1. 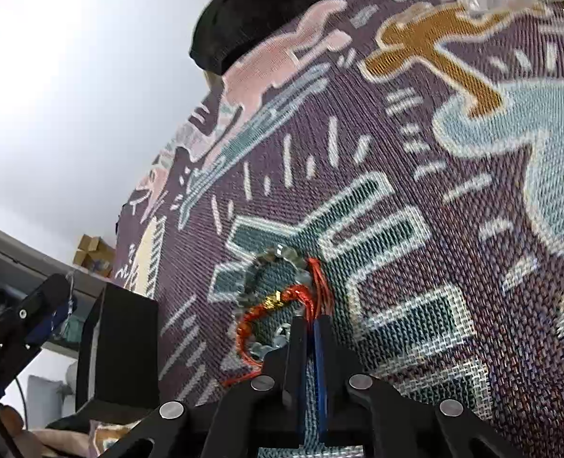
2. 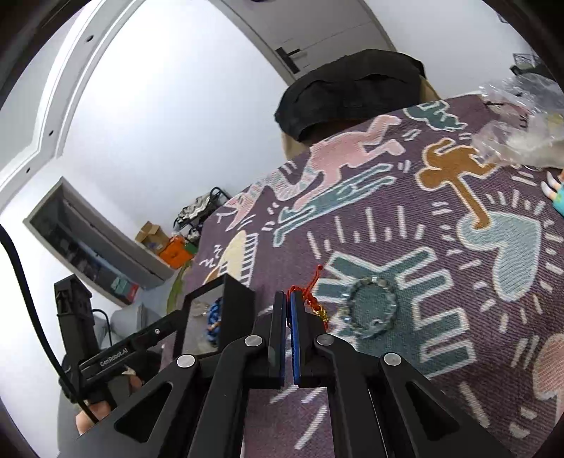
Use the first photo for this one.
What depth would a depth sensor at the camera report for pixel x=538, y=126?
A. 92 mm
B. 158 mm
A
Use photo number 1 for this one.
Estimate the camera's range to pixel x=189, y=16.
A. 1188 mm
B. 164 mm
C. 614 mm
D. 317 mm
A
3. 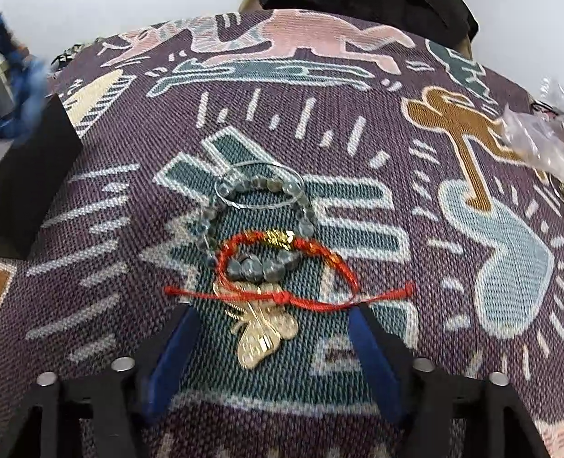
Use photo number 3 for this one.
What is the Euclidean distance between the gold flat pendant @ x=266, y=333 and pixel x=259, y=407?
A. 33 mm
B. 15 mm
A
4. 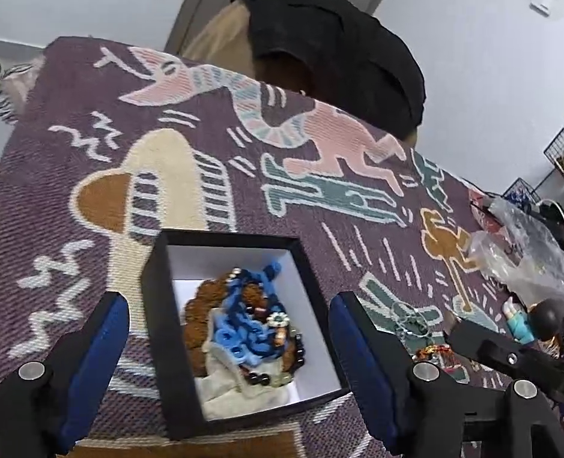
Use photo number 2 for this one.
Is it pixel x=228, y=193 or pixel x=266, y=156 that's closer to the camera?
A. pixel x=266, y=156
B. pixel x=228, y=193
A
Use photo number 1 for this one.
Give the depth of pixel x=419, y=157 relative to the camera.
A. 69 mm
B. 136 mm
B
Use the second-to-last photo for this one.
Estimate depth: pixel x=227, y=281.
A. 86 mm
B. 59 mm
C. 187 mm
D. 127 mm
D
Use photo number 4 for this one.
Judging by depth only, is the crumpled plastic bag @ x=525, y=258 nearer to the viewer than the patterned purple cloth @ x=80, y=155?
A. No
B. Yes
A
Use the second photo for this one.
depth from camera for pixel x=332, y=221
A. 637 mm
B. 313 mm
B
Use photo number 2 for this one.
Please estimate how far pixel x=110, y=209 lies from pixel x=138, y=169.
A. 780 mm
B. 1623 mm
A
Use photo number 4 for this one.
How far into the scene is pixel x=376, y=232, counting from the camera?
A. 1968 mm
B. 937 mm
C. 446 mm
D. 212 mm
C
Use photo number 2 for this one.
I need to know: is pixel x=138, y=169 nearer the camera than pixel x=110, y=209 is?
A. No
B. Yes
B
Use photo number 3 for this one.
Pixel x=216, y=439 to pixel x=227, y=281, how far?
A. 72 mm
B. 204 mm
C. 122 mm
A
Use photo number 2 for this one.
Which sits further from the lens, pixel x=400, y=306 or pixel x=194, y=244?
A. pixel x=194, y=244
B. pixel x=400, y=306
A
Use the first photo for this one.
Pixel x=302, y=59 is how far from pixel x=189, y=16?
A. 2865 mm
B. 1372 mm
B
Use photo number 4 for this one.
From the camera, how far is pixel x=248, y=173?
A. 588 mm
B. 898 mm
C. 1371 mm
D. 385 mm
D
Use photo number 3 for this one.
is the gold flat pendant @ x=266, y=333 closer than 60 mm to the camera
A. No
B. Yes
A
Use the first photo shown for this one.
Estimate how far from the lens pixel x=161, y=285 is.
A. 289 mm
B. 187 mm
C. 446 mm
A
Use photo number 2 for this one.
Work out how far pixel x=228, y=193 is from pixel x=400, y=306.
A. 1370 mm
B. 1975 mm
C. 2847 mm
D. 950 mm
B
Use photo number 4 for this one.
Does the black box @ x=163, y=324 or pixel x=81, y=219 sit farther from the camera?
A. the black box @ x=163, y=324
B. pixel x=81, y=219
B
